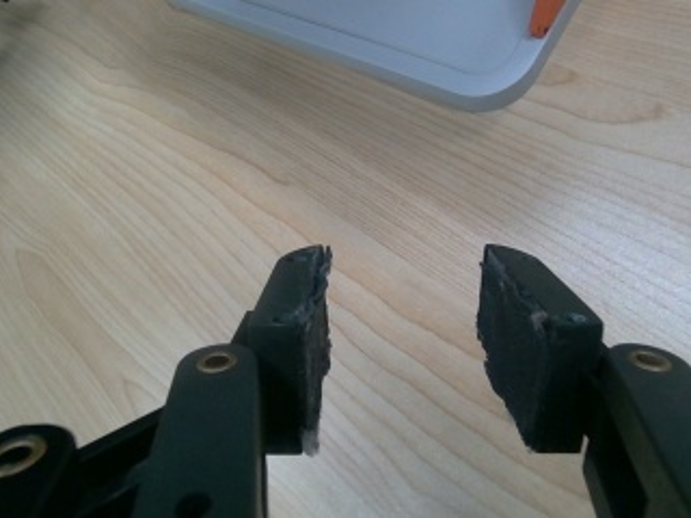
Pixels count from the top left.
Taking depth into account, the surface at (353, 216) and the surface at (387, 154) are 3 centimeters apart.
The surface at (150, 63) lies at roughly 28 centimeters from the camera.
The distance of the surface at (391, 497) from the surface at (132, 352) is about 15 centimeters.
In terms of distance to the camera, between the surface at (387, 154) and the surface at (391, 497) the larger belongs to the surface at (387, 154).
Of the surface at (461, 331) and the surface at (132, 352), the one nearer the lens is the surface at (461, 331).
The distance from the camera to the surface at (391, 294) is 19 centimeters.
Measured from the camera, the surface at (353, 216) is 20 centimeters away.
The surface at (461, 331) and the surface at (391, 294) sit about 3 centimeters from each other.
